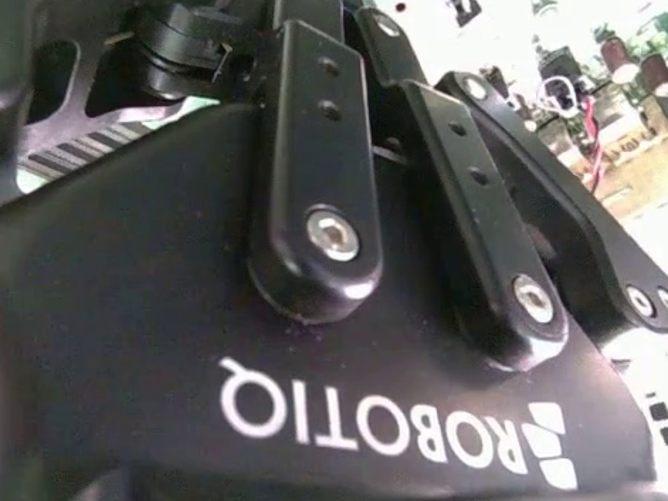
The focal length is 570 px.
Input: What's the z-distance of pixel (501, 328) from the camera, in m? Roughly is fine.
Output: 0.08 m
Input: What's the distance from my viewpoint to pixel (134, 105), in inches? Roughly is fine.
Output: 5 in
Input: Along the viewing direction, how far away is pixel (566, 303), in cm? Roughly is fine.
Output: 11 cm
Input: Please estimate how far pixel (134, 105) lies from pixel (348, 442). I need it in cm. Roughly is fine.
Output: 9 cm
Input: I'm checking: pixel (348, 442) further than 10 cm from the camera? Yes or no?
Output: no
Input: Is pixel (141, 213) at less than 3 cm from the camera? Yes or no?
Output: no
